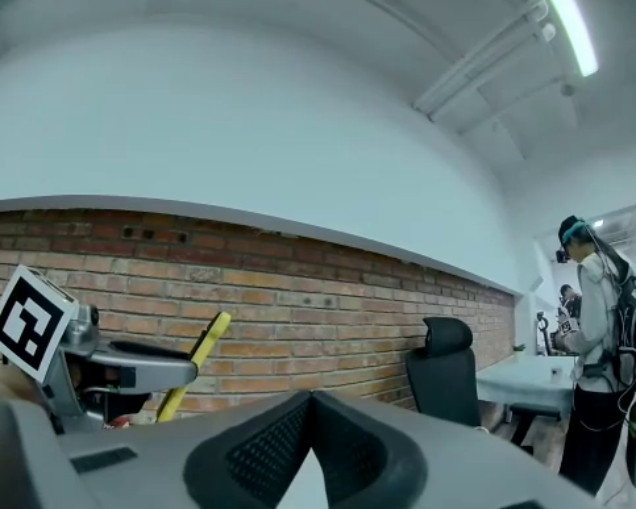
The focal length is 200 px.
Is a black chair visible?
Yes.

